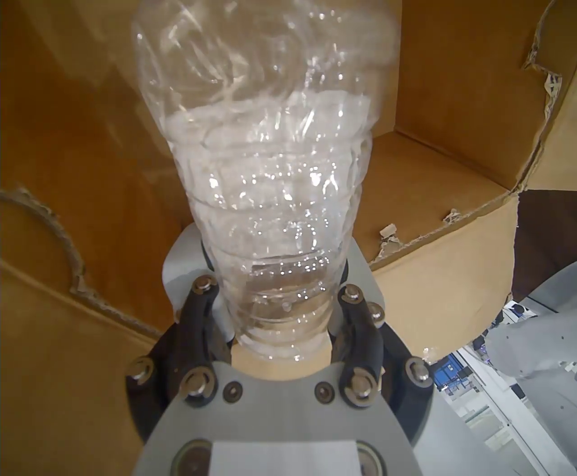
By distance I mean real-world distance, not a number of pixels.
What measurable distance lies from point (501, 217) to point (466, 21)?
15.6cm

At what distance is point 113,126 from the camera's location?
0.175 meters

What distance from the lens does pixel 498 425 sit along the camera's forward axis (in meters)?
3.238

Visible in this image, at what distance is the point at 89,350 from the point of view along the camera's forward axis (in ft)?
0.304

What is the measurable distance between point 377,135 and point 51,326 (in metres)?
0.332

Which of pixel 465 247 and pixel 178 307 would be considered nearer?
pixel 178 307

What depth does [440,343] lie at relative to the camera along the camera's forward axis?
19.0 centimetres

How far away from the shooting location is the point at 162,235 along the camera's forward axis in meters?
0.188

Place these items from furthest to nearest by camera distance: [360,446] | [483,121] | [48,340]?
[483,121] → [48,340] → [360,446]

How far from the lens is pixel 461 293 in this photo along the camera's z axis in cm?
18.2

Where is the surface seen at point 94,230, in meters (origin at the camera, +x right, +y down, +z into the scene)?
(-0.104, -0.006, 0.116)

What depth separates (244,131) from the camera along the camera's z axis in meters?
0.066

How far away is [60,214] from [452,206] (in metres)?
0.260

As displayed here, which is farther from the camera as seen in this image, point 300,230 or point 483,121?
point 483,121

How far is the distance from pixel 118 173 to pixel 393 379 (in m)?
0.216

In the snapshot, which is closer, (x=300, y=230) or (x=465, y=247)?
(x=300, y=230)

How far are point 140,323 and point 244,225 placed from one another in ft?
0.310

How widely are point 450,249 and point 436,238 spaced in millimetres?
19

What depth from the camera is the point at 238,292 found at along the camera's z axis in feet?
0.302

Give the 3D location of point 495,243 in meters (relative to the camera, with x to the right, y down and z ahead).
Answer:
(0.188, 0.003, 0.178)

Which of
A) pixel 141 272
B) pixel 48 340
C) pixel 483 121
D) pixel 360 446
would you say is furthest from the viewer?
pixel 483 121

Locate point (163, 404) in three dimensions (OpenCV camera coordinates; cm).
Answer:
(-3.6, 5.0, 6.2)

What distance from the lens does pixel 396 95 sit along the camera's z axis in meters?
0.241
